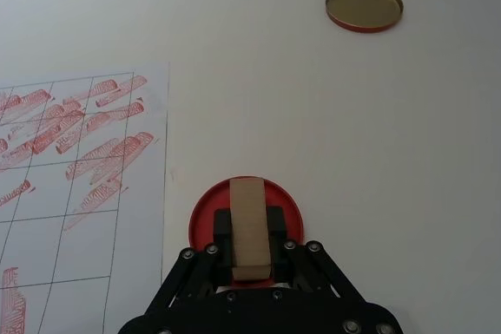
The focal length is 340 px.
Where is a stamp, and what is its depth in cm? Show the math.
Location: (248, 225)
Edge pixels: (248, 177), (252, 280)
Span in the image = √((252 − 248)² + (280 − 177)²) = 103 px
Physical span ≈ 4.9 cm
Distance from the camera = focal length × physical span / span in the image = 340 × 4.9 / 103 = 16.2 cm
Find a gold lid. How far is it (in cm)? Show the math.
Location: (364, 6)
Edge pixels: (326, 7), (403, 7)
Span in the image = 403 − 326 = 77 px
Physical span ≈ 6.6 cm
Distance from the camera = focal length × physical span / span in the image = 340 × 6.6 / 77 = 29.1 cm
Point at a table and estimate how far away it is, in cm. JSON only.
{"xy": [310, 96], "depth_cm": 25.2}
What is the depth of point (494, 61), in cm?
26.0
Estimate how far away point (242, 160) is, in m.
0.226
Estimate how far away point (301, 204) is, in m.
0.207
